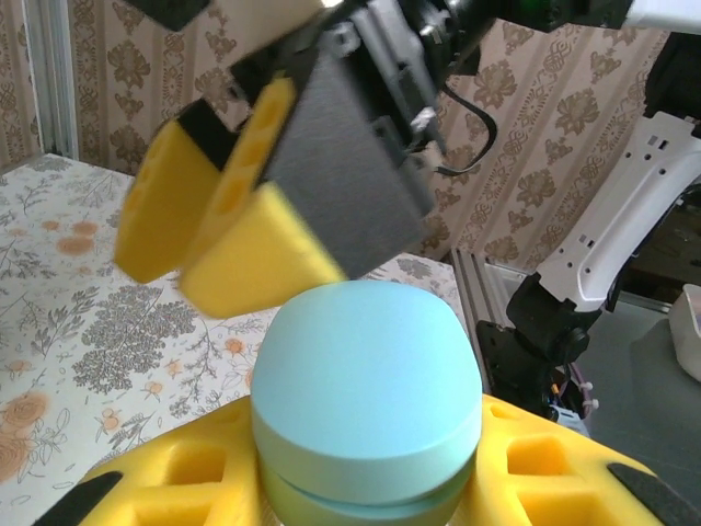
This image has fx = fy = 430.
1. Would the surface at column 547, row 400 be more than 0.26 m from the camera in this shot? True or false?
True
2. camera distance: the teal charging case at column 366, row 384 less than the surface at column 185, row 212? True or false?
True
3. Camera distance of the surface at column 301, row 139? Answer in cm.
9.7 cm from the camera.
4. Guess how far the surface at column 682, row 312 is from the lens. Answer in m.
0.728 m.
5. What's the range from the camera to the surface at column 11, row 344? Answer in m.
Around 0.395 m.
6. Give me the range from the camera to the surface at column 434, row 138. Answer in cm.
Close to 14.9 cm.
